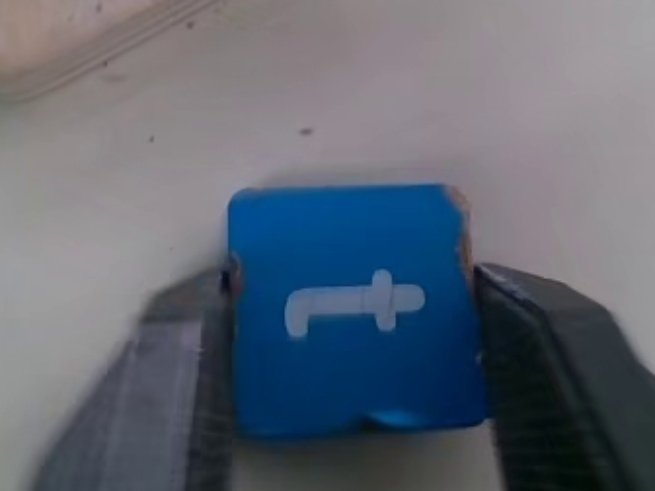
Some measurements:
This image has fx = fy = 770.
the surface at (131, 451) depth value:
6.3 cm
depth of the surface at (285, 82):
11.3 cm
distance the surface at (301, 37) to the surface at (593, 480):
7.6 cm
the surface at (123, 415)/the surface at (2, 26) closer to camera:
the surface at (123, 415)
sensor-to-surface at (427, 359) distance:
9.3 cm
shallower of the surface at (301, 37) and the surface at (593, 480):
the surface at (593, 480)
